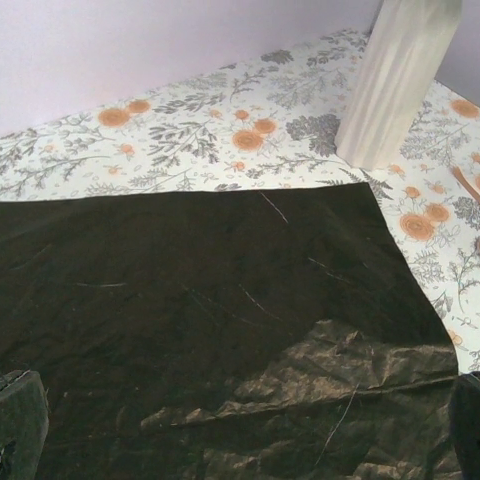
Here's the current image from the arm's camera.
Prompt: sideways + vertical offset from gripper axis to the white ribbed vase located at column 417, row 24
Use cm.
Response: right 16.2; up 8.4

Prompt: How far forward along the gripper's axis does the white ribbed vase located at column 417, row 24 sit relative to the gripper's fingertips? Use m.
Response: 0.390

